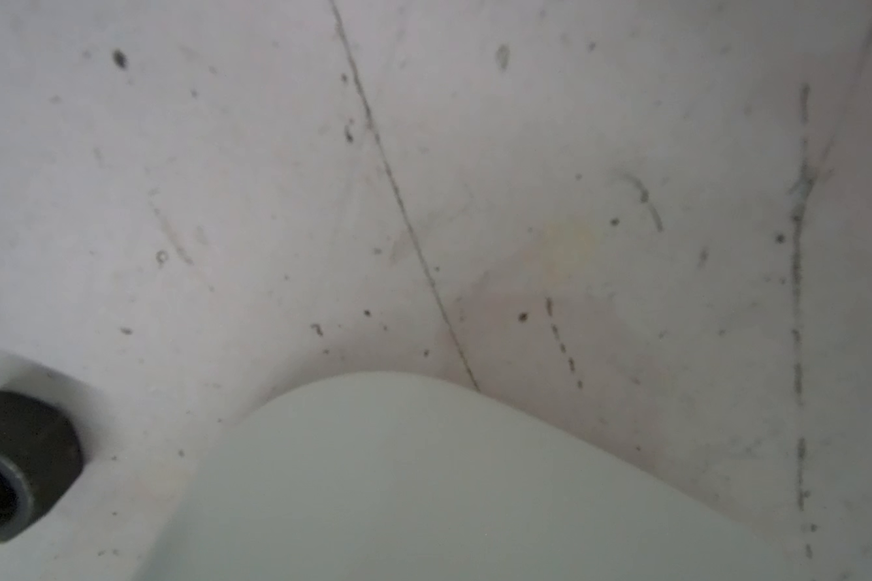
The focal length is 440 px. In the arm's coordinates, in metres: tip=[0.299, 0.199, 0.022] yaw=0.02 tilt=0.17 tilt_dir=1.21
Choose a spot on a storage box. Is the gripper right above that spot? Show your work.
Storage box: at (448, 550)
Spot straight below the gripper: (390, 516)
Gap right in the image ≈ 0.006 m
Gap up in the image ≈ 0.029 m, after correcting for the viewing angle (in raw pixels, the point is below the landing spot)
Image right, in the arm's axes = (cos(yaw), sin(yaw)) = (cos(0.02), sin(0.02)) = (1.000, 0.020)
Image up, in the arm's axes = (-sin(yaw), cos(yaw)) = (-0.020, 1.000)
Move = gap right * image right + gap up * image up = 0.006 * (1.000, 0.020) + 0.029 * (-0.020, 1.000) = (0.005, 0.029) m
Goal = tip + move = (0.299, 0.199) + (0.005, 0.029) = (0.304, 0.228) m
Length of the move = sqrt(0.005^2 + 0.029^2) = 0.029 m
Lined up (within 0.02 m)? 0.029 >= 0.02, so no
